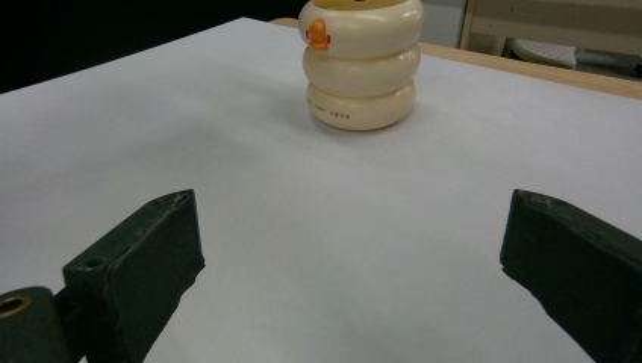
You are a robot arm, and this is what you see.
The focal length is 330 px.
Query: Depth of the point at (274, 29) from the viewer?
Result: The distance between the lens and the point at (274, 29) is 0.557 metres.
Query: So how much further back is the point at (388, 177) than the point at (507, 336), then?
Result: The depth offset of the point at (388, 177) relative to the point at (507, 336) is 0.093 metres.
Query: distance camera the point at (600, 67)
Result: From the viewpoint of this photo, the point at (600, 67) is 1.588 metres away.
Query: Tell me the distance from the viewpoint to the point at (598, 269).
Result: Measured from the camera, the point at (598, 269) is 0.067 metres away.
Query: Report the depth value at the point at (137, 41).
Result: Judging by eye, the point at (137, 41) is 0.818 metres from the camera.
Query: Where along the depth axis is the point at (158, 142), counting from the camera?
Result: In camera coordinates, the point at (158, 142) has a depth of 0.307 metres.
